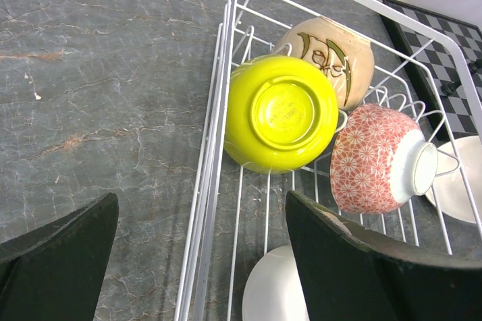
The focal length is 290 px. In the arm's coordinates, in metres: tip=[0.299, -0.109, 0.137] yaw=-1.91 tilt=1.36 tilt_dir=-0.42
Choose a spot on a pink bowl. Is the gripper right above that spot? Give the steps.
Pink bowl: pixel (383, 158)
Where the gripper would land: (154, 245)
Error right in the picture ≈ 0.175 m
Error up in the picture ≈ 0.063 m
Picture right, in the arm's axes = (cos(yaw), sin(yaw)) = (cos(-1.91), sin(-1.91)) = (-0.333, -0.943)
Picture up, in the arm's axes = (-sin(yaw), cos(yaw)) = (0.943, -0.333)
Move = error right * picture right + error up * picture up = 0.175 * (-0.333, -0.943) + 0.063 * (0.943, -0.333) = (0.001, -0.186) m
Goal = tip + move = (0.299, -0.109) + (0.001, -0.186) = (0.300, -0.295) m
Length of the move = sqrt(0.001^2 + (-0.186)^2) = 0.186 m
Lined up (within 0.02 m)? 0.186 >= 0.02, so no
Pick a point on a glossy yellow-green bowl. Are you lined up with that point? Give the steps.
Glossy yellow-green bowl: pixel (282, 98)
Where the gripper would land: (154, 245)
Error right in the picture ≈ 0.075 m
Error up in the picture ≈ 0.099 m
Picture right, in the arm's axes = (cos(yaw), sin(yaw)) = (cos(-1.91), sin(-1.91)) = (-0.333, -0.943)
Picture up, in the arm's axes = (-sin(yaw), cos(yaw)) = (0.943, -0.333)
Move = error right * picture right + error up * picture up = 0.075 * (-0.333, -0.943) + 0.099 * (0.943, -0.333) = (0.068, -0.104) m
Goal = tip + move = (0.299, -0.109) + (0.068, -0.104) = (0.367, -0.213) m
Length of the move = sqrt(0.068^2 + (-0.104)^2) = 0.124 m
Lined up (within 0.02 m)? 0.124 >= 0.02, so no
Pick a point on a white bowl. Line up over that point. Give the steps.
White bowl: pixel (274, 299)
Where the gripper would land: (154, 245)
Error right in the picture ≈ 0.080 m
Error up in the picture ≈ -0.045 m
Picture right, in the arm's axes = (cos(yaw), sin(yaw)) = (cos(-1.91), sin(-1.91)) = (-0.333, -0.943)
Picture up, in the arm's axes = (-sin(yaw), cos(yaw)) = (0.943, -0.333)
Move = error right * picture right + error up * picture up = 0.080 * (-0.333, -0.943) + (-0.045) * (0.943, -0.333) = (-0.069, -0.060) m
Goal = tip + move = (0.299, -0.109) + (-0.069, -0.060) = (0.230, -0.169) m
Length of the move = sqrt((-0.069)^2 + (-0.060)^2) = 0.091 m
Already lined up (within 0.02 m)? 0.091 >= 0.02, so no
